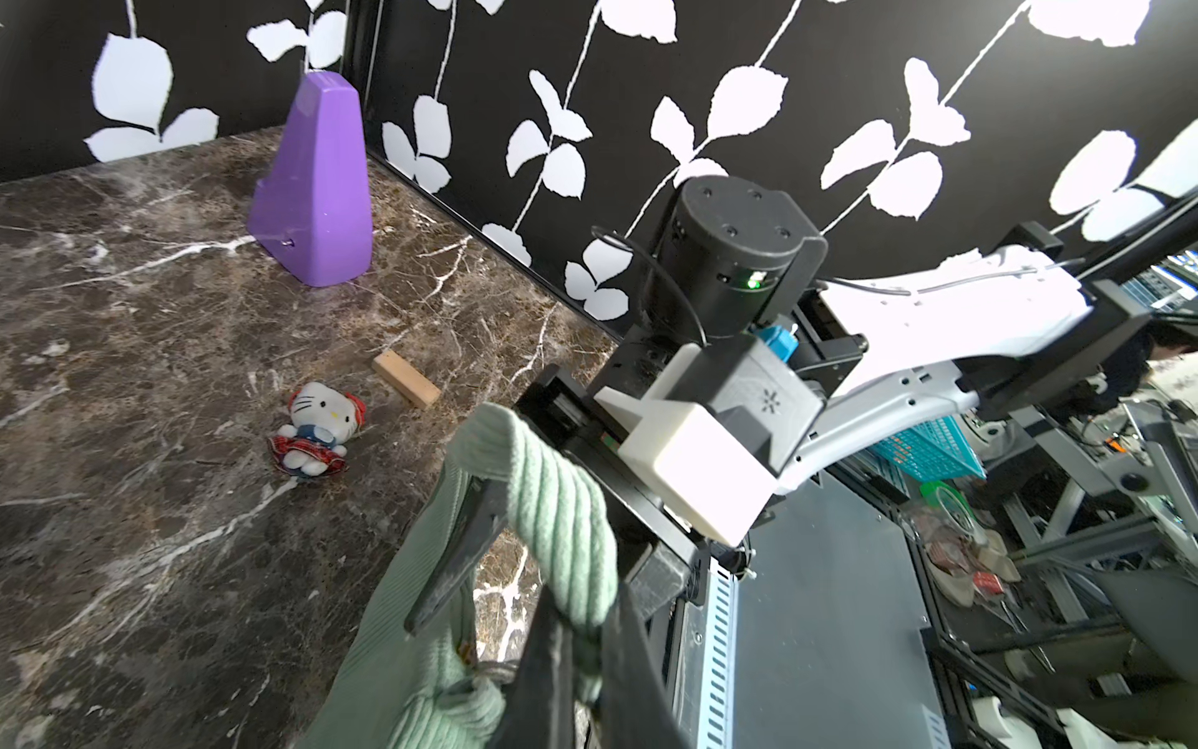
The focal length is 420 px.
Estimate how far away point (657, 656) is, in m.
0.440
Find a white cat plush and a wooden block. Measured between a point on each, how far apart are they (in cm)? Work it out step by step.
White cat plush: at (309, 440), depth ≈ 35.9 cm
Wooden block: at (393, 367), depth ≈ 46.5 cm
Gap in the image plane ≈ 6.1 cm
Depth gap = 46.5 − 35.9 = 10.6 cm
Distance = √(gap in the image plane² + depth gap²) = √(6.1² + 10.6²) = 12.2 cm
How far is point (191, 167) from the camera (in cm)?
50.0
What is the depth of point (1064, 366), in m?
0.285
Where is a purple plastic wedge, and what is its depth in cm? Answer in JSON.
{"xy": [309, 211], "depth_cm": 43.5}
